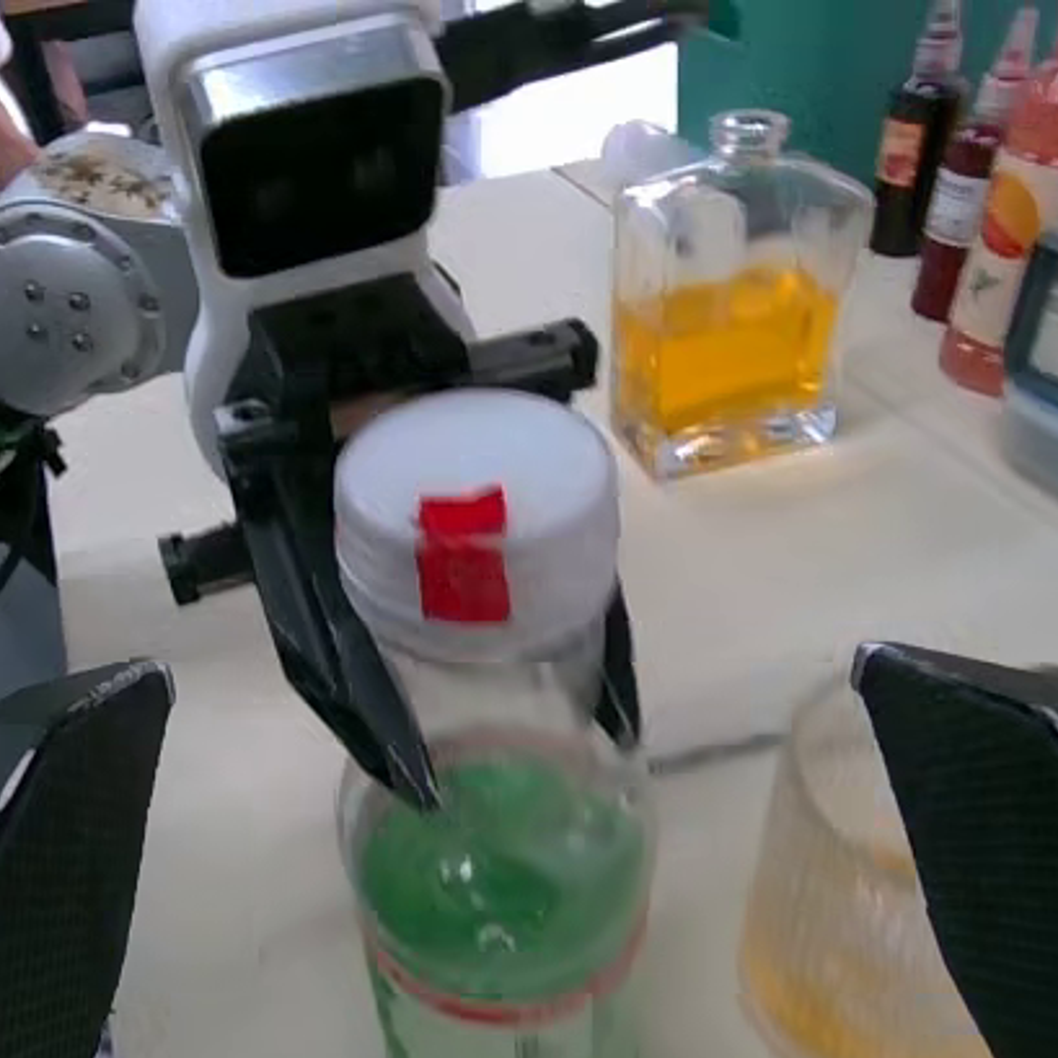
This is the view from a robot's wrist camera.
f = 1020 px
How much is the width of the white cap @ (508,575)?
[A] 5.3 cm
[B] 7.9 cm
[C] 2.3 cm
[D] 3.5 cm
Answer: [D]
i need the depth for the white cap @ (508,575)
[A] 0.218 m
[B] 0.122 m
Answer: [B]
